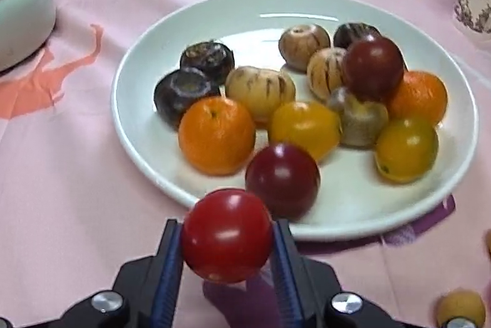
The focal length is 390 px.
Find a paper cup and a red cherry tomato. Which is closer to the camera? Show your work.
Paper cup: at (485, 0), depth: about 30.4 cm
Red cherry tomato: at (227, 245), depth: about 10.7 cm
Depths: 10.7 < 30.4
Closer to the camera: red cherry tomato
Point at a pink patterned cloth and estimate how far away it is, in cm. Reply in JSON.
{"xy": [6, 211], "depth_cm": 21.7}
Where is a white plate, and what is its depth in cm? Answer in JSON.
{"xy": [150, 35], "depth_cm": 29.5}
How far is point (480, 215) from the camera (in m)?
0.203
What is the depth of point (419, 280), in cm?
17.9
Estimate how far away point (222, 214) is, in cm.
11.0
